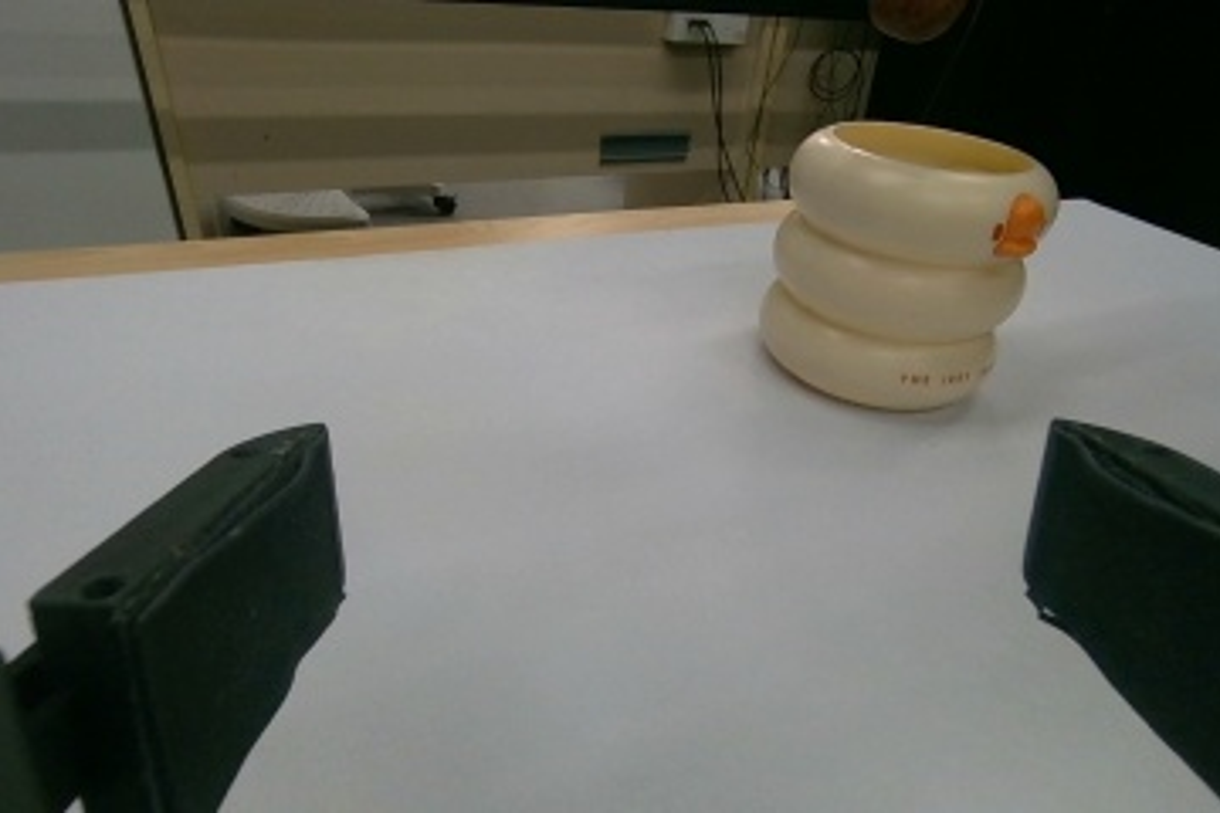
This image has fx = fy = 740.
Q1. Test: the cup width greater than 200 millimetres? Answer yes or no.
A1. No

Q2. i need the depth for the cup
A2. About 277 millimetres.

